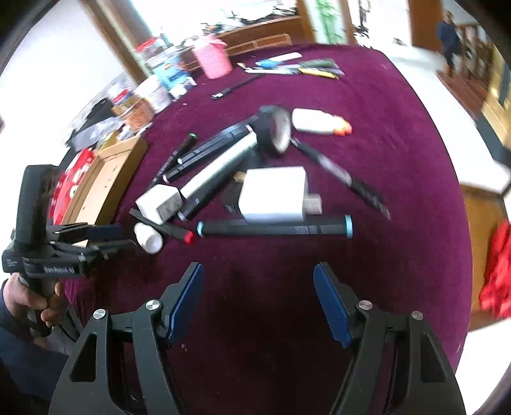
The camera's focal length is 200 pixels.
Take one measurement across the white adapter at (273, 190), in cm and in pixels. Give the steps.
True size ~ 5.1 cm
Edge pixels: (273, 167), (275, 222)
Apparent size = sqrt((275 - 273)**2 + (222 - 167)**2) = 55 px
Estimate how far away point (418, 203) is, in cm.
14.0
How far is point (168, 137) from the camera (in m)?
0.36
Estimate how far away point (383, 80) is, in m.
0.25
